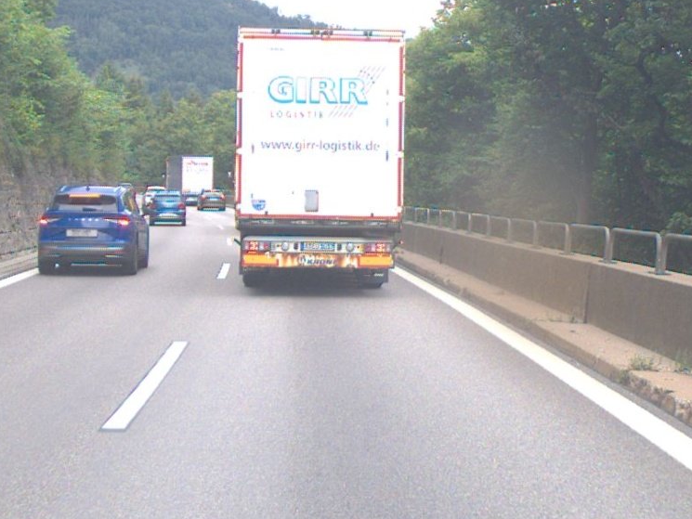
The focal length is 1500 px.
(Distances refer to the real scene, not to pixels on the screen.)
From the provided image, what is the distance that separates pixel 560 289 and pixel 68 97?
29219 mm

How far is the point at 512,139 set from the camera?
51527 mm

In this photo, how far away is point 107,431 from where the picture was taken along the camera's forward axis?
984cm

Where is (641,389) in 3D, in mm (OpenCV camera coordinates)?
(2429, 1018, 12387)

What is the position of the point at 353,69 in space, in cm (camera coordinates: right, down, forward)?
(11, -268, 2205)

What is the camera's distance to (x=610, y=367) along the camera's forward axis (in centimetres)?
1359

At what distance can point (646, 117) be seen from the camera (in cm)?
4378

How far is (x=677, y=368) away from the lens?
13.1 m

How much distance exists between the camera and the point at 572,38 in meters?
46.0

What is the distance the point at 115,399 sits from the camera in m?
11.3

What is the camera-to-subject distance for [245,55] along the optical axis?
72.2ft

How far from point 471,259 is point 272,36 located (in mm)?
8130

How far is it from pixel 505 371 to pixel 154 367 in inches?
126

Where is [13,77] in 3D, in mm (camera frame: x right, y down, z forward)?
(-8603, -4484, 38666)

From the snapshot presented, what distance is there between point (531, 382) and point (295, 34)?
10274 millimetres

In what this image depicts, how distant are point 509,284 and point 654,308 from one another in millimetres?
9163

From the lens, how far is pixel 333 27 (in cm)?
2209

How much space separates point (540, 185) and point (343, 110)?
33.4 metres
